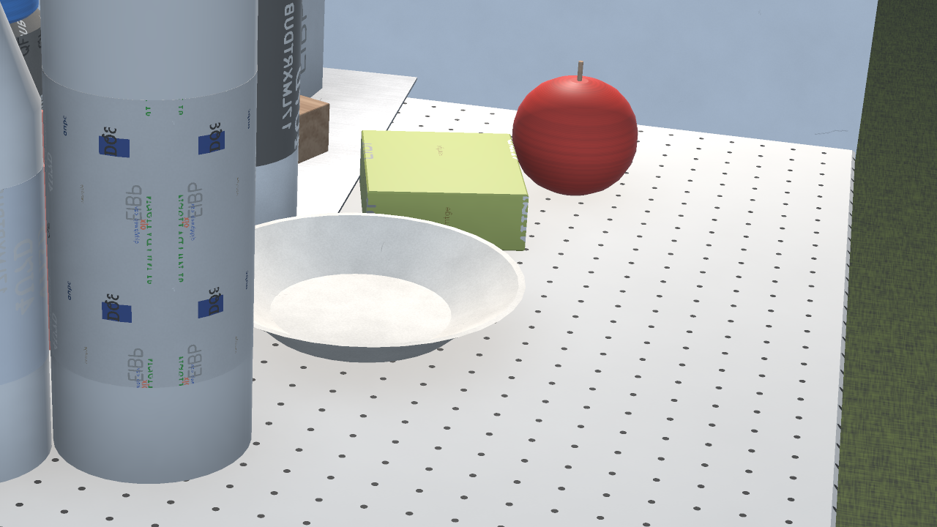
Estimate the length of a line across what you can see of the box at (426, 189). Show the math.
Actual size ≈ 8.0 cm
Edges: (360, 188), (527, 192)
Size in the image = √((527 − 360)² + (192 − 188)²) = 167 px
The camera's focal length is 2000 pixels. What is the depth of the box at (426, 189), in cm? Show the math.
Distance from the camera = focal length × actual size ÷ size in the image = 2000 × 8.0 ÷ 167 = 95.8 cm
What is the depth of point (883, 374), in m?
2.690
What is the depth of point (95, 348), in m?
0.721
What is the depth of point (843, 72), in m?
1.433
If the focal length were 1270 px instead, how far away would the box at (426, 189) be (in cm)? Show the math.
Distance from the camera = focal length × actual size ÷ size in the image = 1270 × 8.0 ÷ 167 = 60.8 cm
